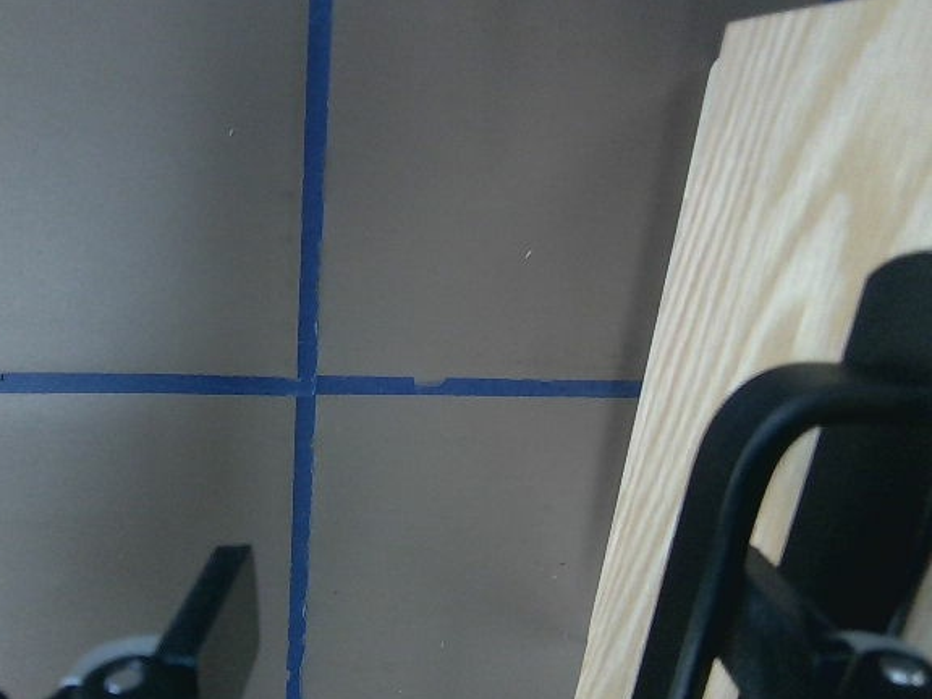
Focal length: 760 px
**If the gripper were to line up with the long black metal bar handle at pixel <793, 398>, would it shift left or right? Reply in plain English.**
To bring the tool in line with the long black metal bar handle at pixel <793, 398>, nudge it right.

